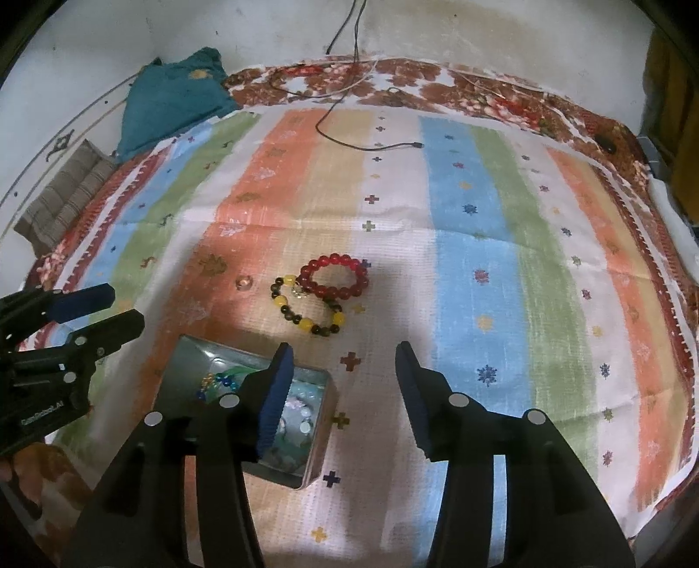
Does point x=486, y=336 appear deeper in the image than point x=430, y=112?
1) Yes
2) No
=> 2
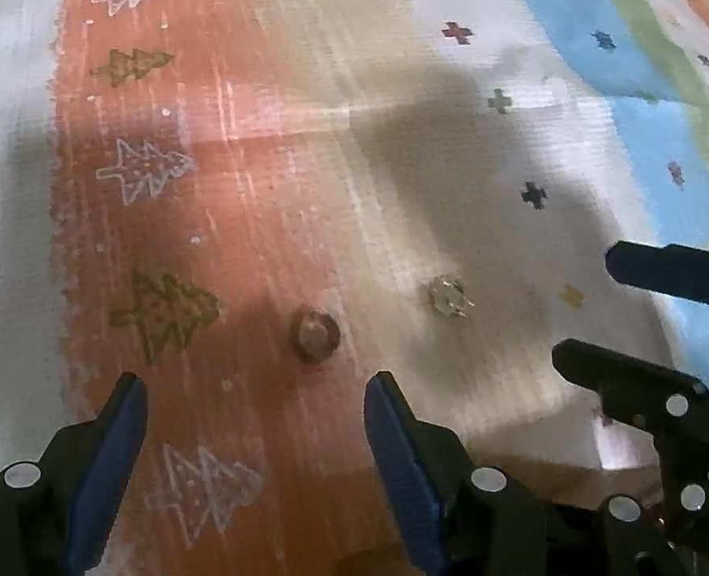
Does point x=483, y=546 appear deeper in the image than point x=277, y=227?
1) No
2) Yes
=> 1
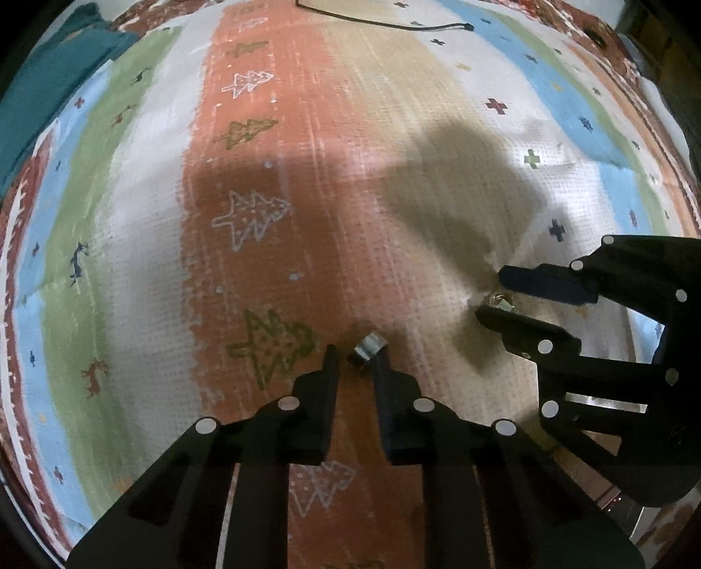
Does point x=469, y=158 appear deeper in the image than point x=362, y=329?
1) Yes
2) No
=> 1
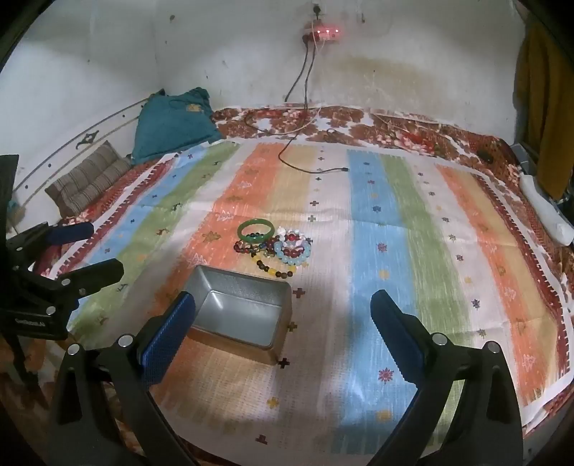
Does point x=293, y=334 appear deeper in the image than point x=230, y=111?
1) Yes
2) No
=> 2
